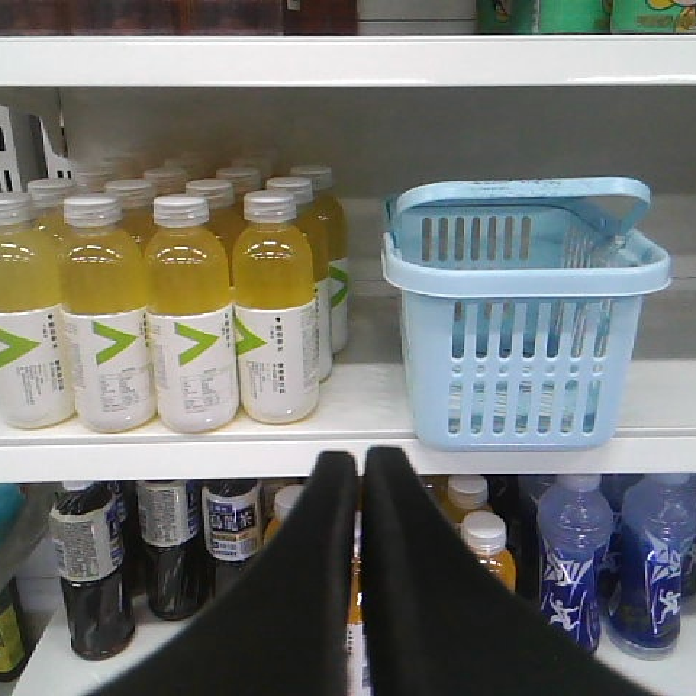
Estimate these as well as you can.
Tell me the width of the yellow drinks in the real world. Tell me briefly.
Around 2.5 in, I'd say.
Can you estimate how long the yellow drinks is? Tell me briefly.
Probably 7.3 in.
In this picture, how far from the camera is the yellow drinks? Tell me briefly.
The depth is 21.0 in.
